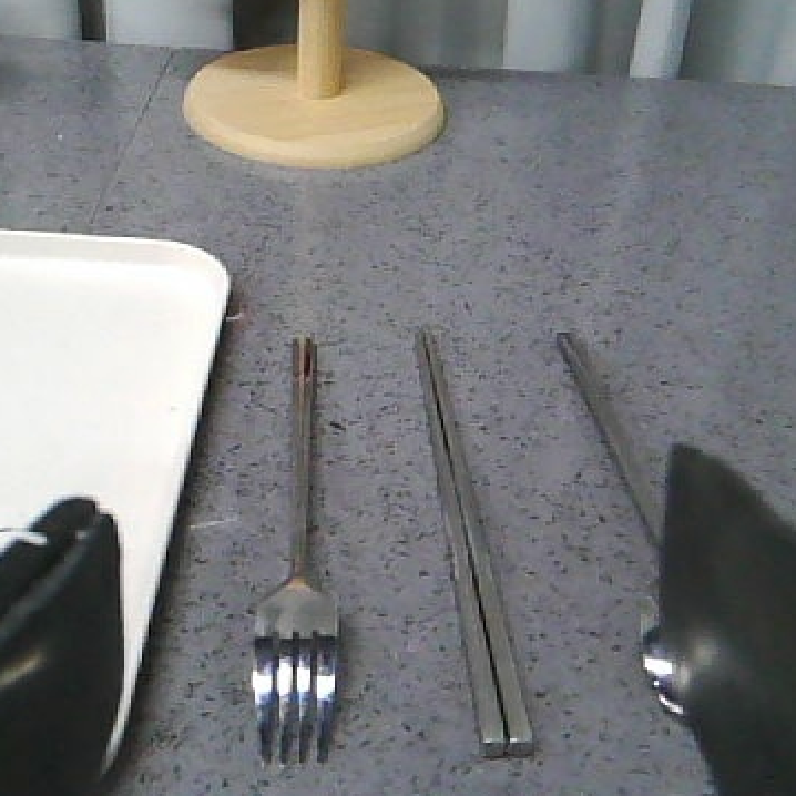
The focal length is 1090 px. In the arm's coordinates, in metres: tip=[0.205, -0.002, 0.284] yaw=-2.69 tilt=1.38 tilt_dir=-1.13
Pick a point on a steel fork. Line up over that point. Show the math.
Steel fork: pixel (298, 597)
Spot straight below the gripper: below the image
Gap right in the image ≈ -0.026 m
Gap up in the image ≈ 0.148 m
Image right, in the arm's axes = (cos(yaw), sin(yaw)) = (cos(-2.69), sin(-2.69)) = (-0.900, -0.436)
Image up, in the arm's axes = (-sin(yaw), cos(yaw)) = (0.436, -0.900)
Move = gap right × image right + gap up × image up = -0.026 × (-0.900, -0.436) + 0.148 × (0.436, -0.900) = (0.088, -0.122) m
Goal = tip + move = (0.205, -0.002) + (0.088, -0.122) = (0.293, -0.124) m
Distance to move = √(0.088² + (-0.122)²) = 0.150 m
Lined up before moving (within 0.02 m)? 0.150 ≥ 0.02, so no
